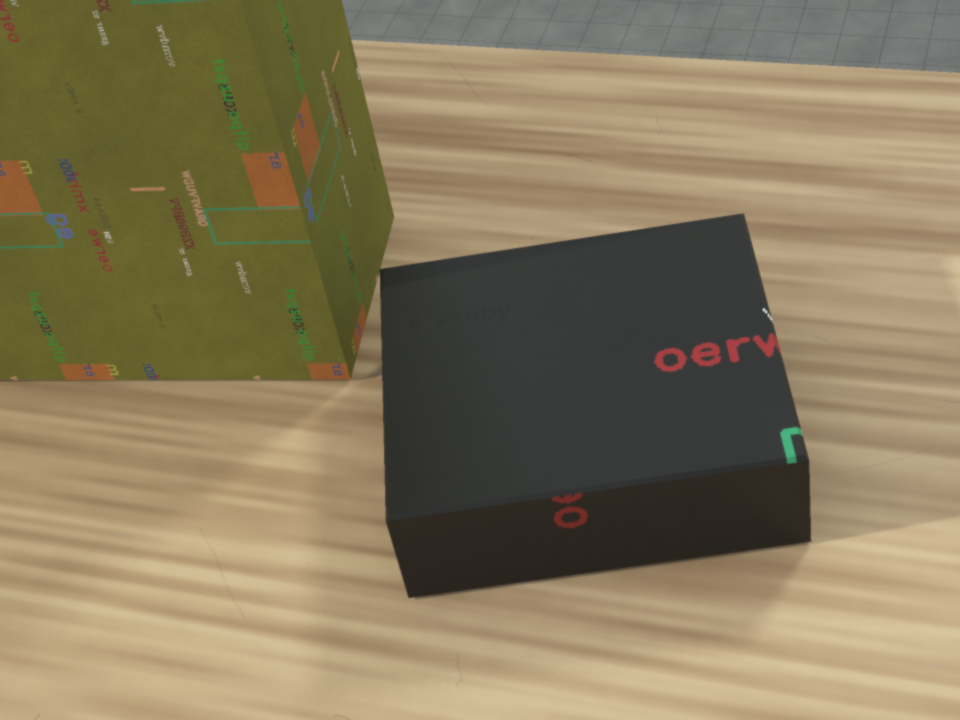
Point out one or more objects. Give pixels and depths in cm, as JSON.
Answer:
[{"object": "box", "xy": [586, 409], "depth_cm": 33.8}]

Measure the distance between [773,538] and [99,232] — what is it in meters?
0.156

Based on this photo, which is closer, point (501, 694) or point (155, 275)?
point (501, 694)

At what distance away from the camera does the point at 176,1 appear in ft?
1.054

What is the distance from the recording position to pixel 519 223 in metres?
0.421

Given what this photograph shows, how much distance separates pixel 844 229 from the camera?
0.402 meters

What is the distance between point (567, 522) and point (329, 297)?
8.1 cm

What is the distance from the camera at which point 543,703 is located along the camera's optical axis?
0.322 meters

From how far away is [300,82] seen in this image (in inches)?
13.97

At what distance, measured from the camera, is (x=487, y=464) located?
0.332 m

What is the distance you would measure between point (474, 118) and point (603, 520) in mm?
159

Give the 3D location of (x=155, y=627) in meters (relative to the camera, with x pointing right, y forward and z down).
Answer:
(-0.066, 0.349, 0.055)

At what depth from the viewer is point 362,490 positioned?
36.7 cm

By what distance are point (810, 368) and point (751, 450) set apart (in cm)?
5.5

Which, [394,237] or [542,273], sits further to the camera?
[394,237]

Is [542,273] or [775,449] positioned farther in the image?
[542,273]

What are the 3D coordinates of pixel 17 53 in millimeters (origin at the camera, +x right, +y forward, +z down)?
(-91, 336, -60)

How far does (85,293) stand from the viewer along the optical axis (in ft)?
1.254
